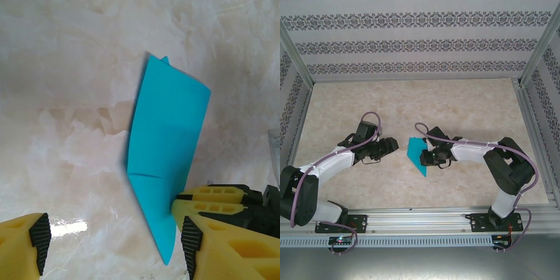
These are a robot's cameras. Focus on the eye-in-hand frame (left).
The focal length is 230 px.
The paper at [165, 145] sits 13.3 cm from the gripper's fingertips.
